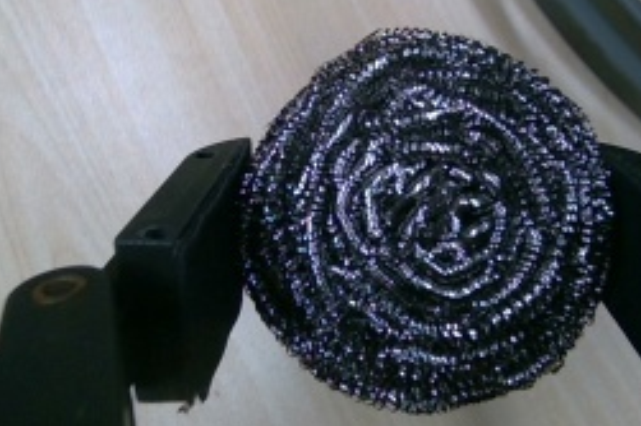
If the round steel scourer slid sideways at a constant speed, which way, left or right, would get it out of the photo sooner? Right.
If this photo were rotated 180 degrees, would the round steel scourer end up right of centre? No.
